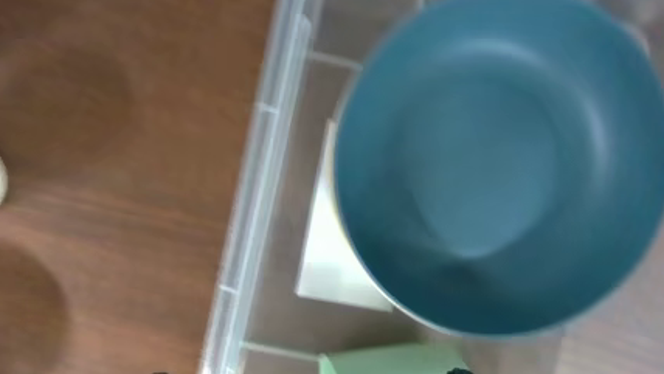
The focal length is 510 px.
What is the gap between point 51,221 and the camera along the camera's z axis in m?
0.341

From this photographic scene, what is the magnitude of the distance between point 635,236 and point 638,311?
0.113 meters

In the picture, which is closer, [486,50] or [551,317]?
[551,317]

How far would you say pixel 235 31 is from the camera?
0.358 metres

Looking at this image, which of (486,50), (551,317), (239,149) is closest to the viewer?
(551,317)

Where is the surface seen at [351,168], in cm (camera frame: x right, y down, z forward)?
(1.2, -1.1, 31.9)

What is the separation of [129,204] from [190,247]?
5.2 centimetres

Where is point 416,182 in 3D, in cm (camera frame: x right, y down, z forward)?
(5.6, -0.3, 34.1)

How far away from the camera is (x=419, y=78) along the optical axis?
1.101 ft

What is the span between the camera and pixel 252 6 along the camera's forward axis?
360 millimetres

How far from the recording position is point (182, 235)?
0.350m

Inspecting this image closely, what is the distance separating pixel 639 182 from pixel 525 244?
0.254 feet

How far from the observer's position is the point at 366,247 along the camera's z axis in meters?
0.315

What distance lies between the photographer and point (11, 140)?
33.9 cm

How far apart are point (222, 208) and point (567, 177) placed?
237mm

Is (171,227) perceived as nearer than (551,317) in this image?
No

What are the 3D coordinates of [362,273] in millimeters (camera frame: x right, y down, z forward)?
(21, 63, 359)

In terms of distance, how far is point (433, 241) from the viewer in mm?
341

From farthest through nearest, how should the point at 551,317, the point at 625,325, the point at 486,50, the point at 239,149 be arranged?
1. the point at 625,325
2. the point at 239,149
3. the point at 486,50
4. the point at 551,317

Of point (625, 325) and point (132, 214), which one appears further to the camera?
point (625, 325)

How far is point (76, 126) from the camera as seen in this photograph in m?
0.344

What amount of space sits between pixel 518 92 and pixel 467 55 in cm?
4.5

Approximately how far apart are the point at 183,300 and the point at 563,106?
29.2 centimetres
